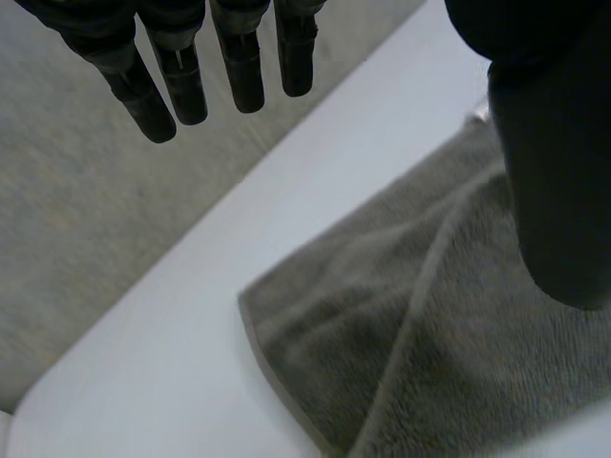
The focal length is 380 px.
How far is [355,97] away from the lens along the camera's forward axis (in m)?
0.632

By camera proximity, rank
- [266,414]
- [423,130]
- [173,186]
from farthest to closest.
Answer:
[173,186]
[423,130]
[266,414]

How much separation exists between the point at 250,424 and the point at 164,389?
0.433ft

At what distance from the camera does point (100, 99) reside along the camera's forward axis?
51.9cm

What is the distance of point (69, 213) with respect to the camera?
529 millimetres

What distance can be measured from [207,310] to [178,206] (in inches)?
9.20

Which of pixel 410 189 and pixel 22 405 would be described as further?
pixel 22 405

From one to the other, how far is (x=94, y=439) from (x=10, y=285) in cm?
26.2

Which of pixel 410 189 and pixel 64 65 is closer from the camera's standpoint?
pixel 410 189

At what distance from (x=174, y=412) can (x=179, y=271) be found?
0.749 feet

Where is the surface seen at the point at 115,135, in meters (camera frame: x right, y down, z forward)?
(-0.277, -0.141, 0.539)

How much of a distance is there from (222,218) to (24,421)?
1.248 ft

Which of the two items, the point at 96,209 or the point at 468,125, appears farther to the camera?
the point at 96,209

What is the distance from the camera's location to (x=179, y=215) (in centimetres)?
61.4

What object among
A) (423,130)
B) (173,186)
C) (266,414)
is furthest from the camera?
(173,186)

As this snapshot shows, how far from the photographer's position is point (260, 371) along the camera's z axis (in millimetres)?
330

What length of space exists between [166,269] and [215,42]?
1.190 ft

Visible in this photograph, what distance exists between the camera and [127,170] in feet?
1.828

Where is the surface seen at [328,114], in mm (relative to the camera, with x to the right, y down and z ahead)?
(39, -202, 643)

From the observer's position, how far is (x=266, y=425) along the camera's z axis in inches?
11.60

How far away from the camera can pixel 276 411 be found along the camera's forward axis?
0.974 feet

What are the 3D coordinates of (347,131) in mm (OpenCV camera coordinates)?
(62, -150, 557)

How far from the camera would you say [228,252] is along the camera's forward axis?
0.508 m
